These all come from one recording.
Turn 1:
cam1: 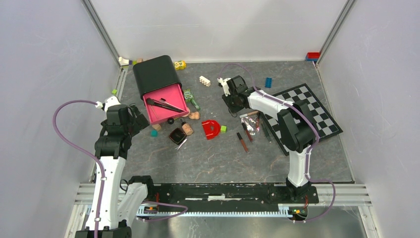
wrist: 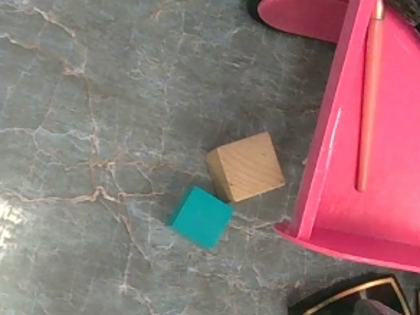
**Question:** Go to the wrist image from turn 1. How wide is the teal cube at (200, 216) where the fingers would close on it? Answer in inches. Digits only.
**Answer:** 1.1

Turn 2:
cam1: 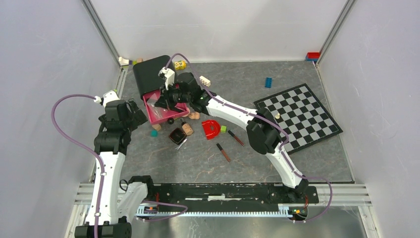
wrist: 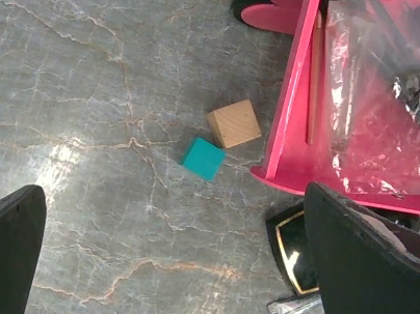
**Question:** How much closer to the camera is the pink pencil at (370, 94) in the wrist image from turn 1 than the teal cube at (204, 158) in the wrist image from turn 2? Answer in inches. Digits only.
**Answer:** 3.8

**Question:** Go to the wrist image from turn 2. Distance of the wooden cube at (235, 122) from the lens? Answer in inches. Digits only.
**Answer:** 13.2

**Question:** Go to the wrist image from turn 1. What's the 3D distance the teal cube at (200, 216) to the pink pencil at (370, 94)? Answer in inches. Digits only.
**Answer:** 4.5

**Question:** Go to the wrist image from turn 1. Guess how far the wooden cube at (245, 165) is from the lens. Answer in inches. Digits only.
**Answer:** 12.8

